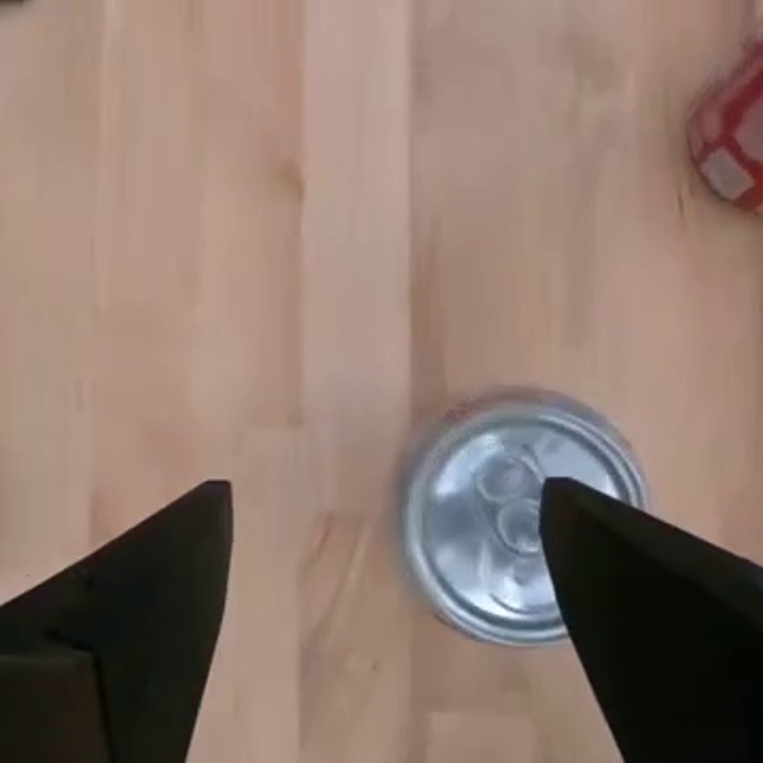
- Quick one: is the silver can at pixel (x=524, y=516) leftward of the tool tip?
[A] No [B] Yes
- A
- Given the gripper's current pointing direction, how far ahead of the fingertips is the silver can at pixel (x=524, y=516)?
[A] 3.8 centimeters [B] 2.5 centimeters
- A
